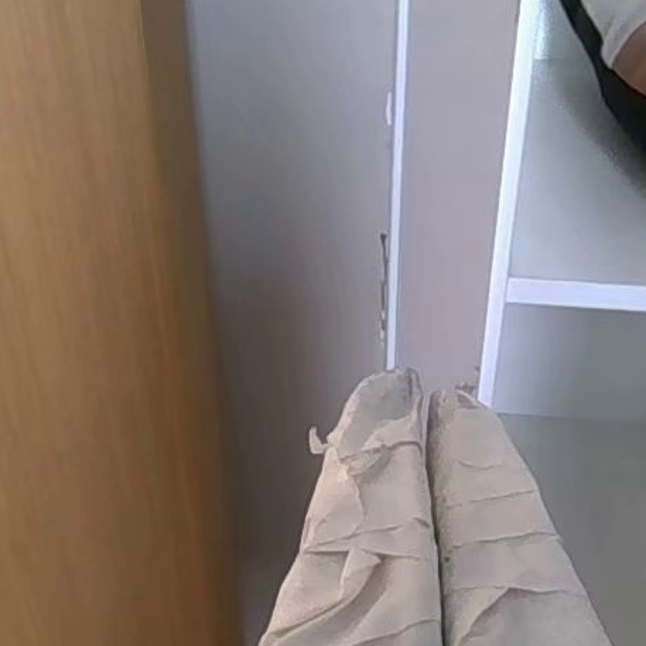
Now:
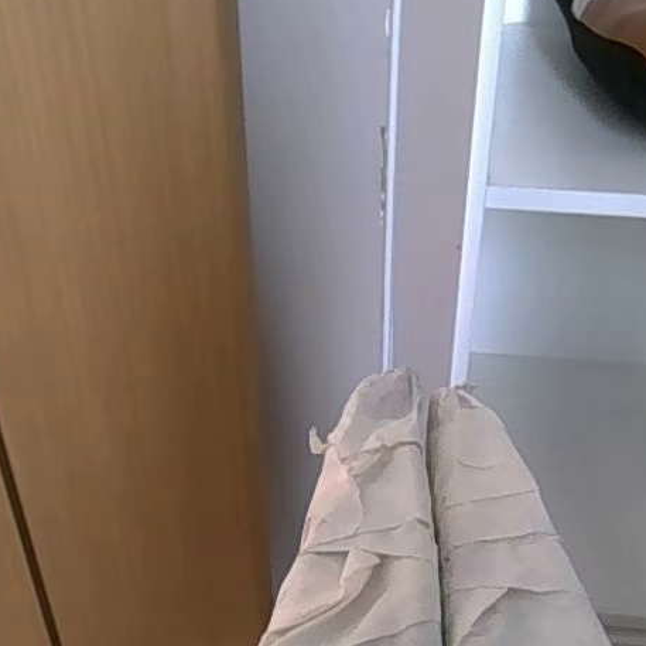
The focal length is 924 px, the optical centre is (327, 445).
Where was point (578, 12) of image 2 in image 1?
[609, 58]
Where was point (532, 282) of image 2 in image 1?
[546, 338]
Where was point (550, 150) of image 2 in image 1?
[580, 227]
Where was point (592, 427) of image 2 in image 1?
[614, 501]
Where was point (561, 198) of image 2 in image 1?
[596, 292]
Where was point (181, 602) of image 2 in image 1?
out of view
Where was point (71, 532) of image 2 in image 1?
out of view
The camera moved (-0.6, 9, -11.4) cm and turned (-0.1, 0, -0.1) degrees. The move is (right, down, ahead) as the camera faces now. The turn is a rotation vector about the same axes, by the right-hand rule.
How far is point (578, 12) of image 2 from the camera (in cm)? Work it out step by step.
In image 1: (609, 58)
Lens distortion: small
With the camera's turn undone = (609, 58) rotated by (0.1, 0, 0.1) degrees = (610, 57)
Shift in y = 57 − 12 = 45 px
Pixels from centre = 57 − 445 = -388 px
Depth = (focal length × move down − pixels from centre × move ahead) ÷ shift = (924 × 9 − (-388) × (-11.4)) ÷ 45 = (8316 − 4423.2) ÷ 45 = 3892.8 ÷ 45 = 86.5 cm
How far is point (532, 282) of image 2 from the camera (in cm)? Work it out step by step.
In image 1: (546, 338)
Lens distortion: small
With the camera's turn undone = (546, 338) rotated by (0.1, 0, 0.1) degrees = (546, 337)
Shift in y = 337 − 282 = 55 px
Pixels from centre = 337 − 445 = -108 px
Depth = (focal length × move down − pixels from centre × move ahead) ÷ shift = (924 × 9 − (-108) × (-11.4)) ÷ 55 = (8316 − 1231.2) ÷ 55 = 7084.8 ÷ 55 = 128.8 cm
